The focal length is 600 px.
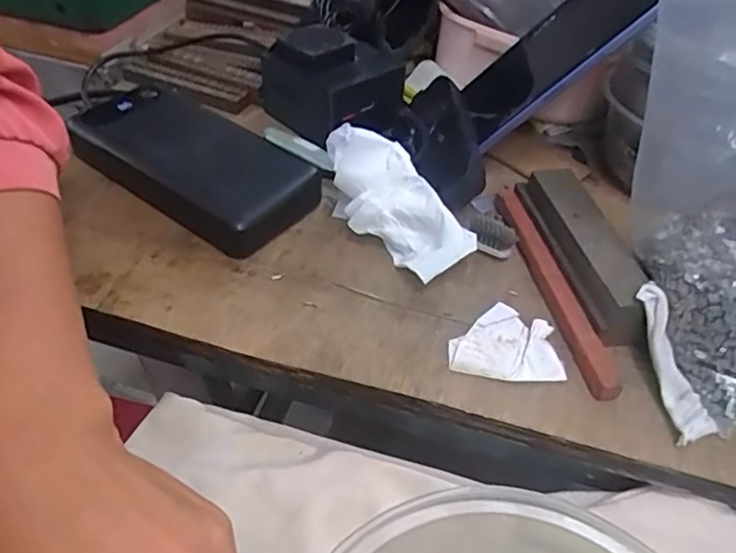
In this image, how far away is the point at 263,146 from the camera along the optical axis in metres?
0.37

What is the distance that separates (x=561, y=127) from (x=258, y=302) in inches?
10.74

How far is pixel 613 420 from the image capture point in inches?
10.71

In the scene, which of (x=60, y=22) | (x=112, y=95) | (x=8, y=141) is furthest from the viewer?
(x=60, y=22)

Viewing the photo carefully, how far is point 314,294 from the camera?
12.44 inches

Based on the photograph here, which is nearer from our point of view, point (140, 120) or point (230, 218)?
point (230, 218)

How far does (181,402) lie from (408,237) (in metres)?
0.15

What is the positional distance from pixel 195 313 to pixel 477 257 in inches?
6.24

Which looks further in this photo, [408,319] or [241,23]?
[241,23]

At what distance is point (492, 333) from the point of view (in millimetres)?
294

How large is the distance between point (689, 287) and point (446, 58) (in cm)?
28.5

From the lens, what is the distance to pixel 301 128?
41.2 cm

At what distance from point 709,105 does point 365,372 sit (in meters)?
0.23

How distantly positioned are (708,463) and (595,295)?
89 mm

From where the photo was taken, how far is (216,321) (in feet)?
0.98

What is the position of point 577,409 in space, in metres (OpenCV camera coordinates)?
(0.096, 0.061, 0.276)

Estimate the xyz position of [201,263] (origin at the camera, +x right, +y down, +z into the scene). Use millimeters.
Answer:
(-90, -7, 326)

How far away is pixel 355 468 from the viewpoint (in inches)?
10.63

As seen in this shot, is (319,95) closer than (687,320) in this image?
No

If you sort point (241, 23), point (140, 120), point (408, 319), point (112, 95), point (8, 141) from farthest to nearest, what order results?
point (241, 23)
point (112, 95)
point (140, 120)
point (408, 319)
point (8, 141)

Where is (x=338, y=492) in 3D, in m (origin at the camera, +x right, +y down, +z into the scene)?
(-0.013, 0.093, 0.261)

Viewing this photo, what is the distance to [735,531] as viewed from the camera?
268 millimetres

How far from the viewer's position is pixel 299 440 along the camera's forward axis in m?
0.29
